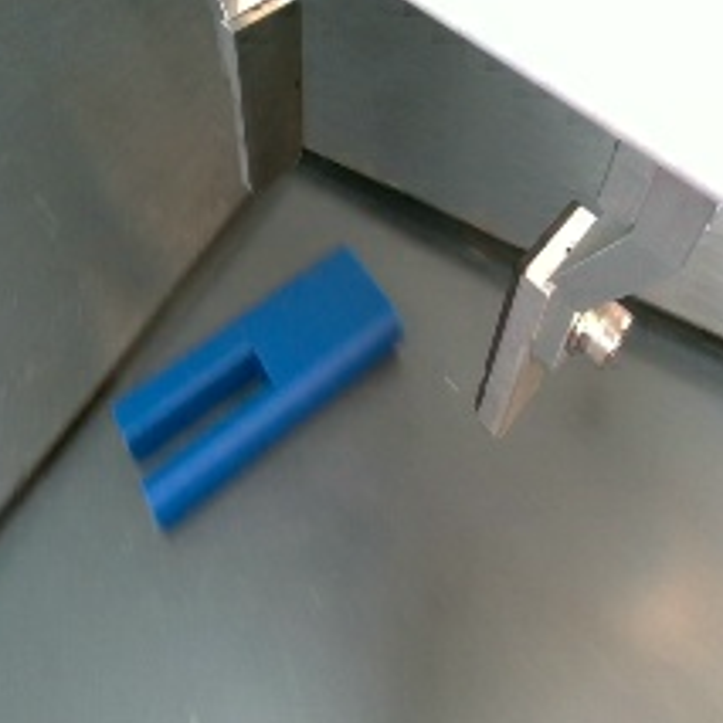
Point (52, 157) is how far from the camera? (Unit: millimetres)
Close to 188 mm.

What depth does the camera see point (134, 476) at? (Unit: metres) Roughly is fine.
Depth: 0.18 m.

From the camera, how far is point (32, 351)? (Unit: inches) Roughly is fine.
7 in, roughly.

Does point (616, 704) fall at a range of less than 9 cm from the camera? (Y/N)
N

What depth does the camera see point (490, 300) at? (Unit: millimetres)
Close to 220 mm.

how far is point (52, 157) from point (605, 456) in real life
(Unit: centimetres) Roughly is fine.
Estimated: 21 cm.

